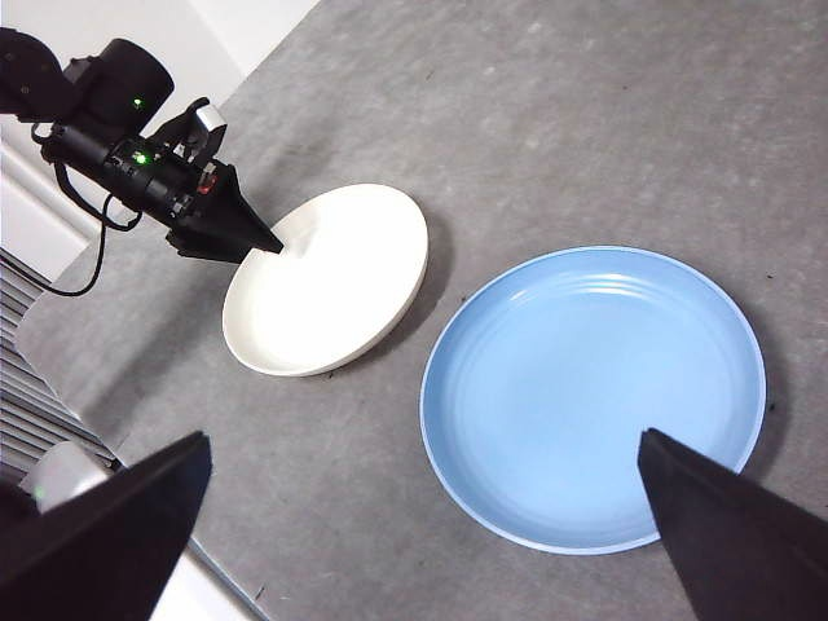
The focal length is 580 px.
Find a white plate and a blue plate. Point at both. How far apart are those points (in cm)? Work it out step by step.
White plate: at (308, 307), depth ≈ 51.1 cm
Blue plate: at (588, 348), depth ≈ 37.5 cm
Offset across the image ≈ 20.8 cm
Depth offset = 51.1 − 37.5 = 13.6 cm
Straight-line distance = √(offset across the image² + depth offset²) = √(20.8² + 13.6²) = 24.9 cm
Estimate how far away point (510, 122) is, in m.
0.55
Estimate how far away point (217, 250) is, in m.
0.54
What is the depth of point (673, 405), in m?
0.34
